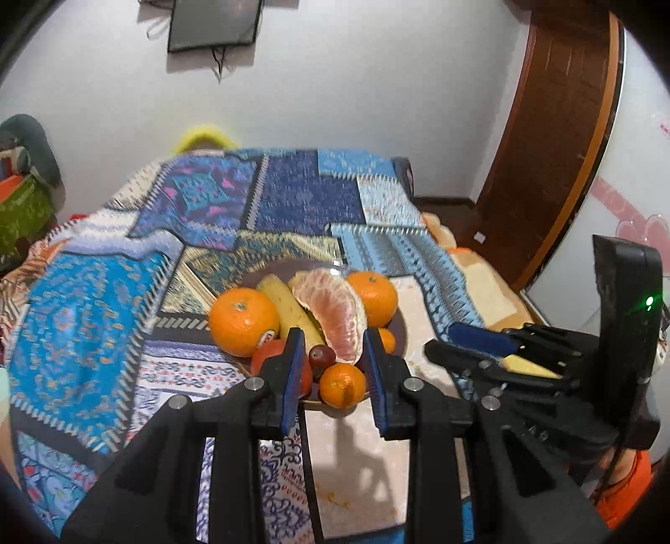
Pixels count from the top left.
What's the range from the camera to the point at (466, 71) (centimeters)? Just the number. 116.9
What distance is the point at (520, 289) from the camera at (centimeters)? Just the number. 113.7
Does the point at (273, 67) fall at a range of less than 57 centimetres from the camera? No
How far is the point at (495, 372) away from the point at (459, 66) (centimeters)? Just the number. 186.4
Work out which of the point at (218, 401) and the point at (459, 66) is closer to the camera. point at (218, 401)
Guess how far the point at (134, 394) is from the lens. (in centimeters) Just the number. 16.8
